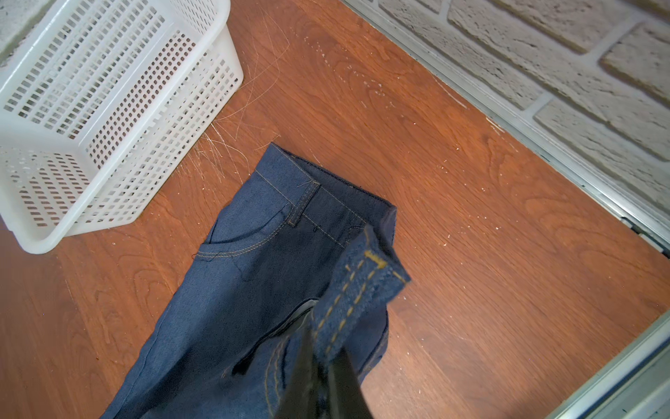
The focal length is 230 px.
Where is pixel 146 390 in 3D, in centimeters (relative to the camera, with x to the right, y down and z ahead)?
(-22.9, 22.7, 30.6)

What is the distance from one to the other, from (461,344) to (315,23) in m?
0.424

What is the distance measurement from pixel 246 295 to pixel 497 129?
34.5 cm

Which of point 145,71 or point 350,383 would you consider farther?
point 145,71

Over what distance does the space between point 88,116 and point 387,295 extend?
558 mm

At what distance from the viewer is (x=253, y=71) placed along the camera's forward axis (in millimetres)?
357

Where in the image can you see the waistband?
(358, 286)

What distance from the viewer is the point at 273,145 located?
1.047ft

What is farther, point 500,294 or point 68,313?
point 68,313

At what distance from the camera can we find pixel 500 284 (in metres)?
0.239

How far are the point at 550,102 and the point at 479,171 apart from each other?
0.107 m

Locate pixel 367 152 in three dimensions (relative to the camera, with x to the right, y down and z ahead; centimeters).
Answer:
(5.6, -6.1, 29.4)

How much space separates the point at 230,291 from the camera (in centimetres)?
29.8

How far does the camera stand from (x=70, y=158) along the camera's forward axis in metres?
0.389

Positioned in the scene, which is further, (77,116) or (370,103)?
(77,116)

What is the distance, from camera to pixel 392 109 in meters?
0.296

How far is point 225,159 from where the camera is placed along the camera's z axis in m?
0.342

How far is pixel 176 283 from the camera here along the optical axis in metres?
0.327
